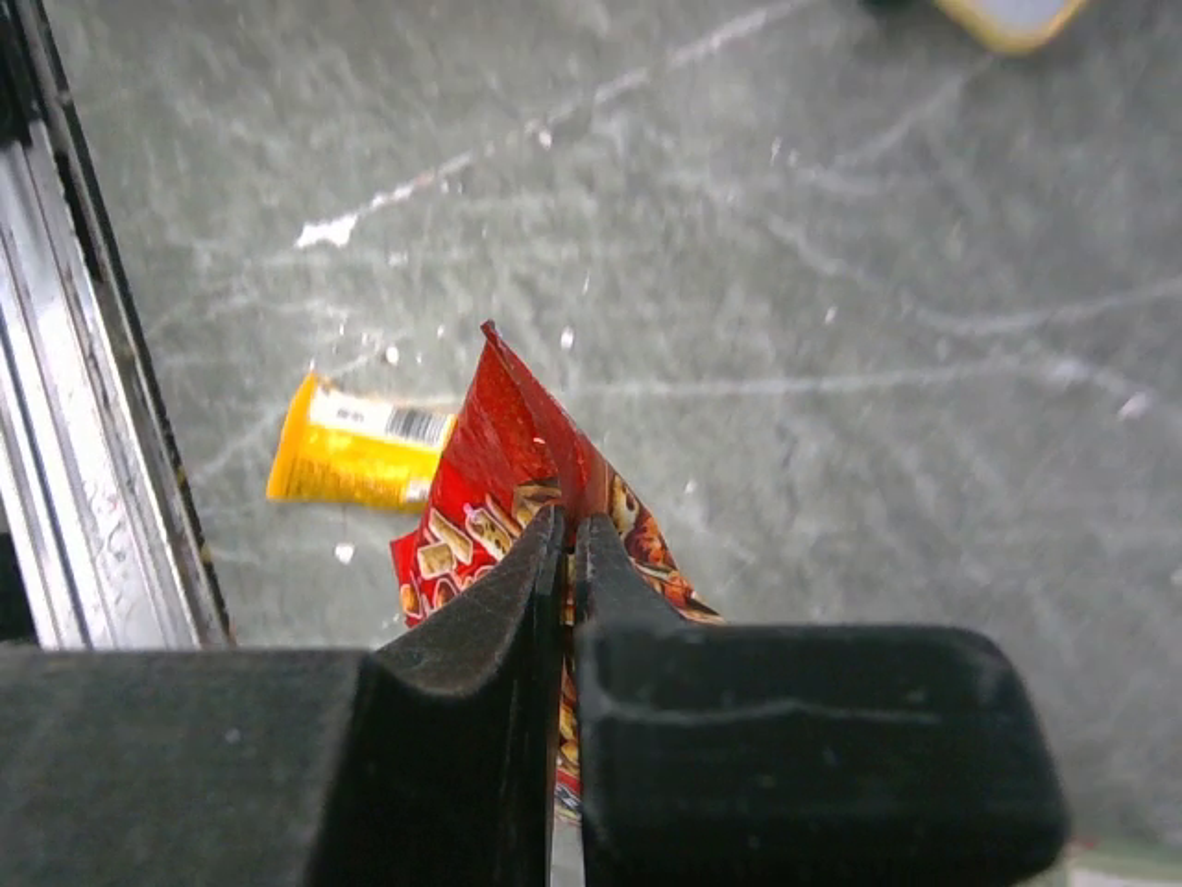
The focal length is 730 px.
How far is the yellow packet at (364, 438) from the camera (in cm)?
35.8
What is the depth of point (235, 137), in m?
0.419
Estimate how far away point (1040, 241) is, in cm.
34.4
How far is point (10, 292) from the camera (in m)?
0.429
